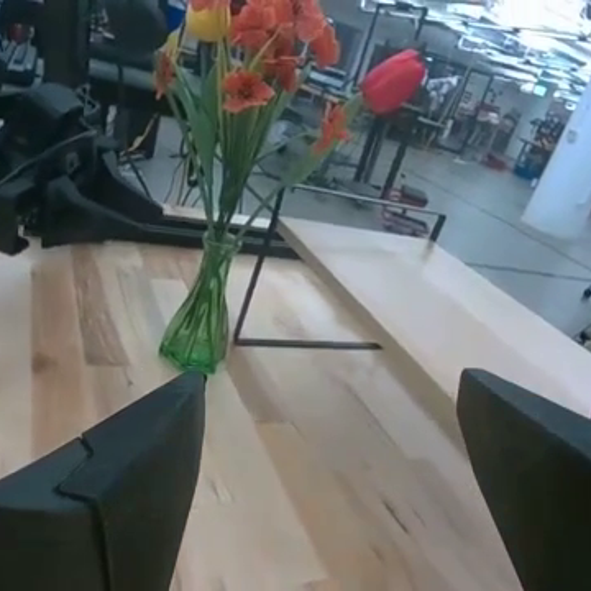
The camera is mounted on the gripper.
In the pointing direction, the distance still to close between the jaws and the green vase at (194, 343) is 36.2 cm.
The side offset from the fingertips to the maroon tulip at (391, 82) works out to 6.8 cm to the right.
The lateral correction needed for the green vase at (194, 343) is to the left.
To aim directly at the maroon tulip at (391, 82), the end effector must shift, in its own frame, up.
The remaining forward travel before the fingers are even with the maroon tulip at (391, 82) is 32.1 cm.
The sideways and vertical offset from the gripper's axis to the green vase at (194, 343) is 9.5 cm to the left and 16.3 cm down.
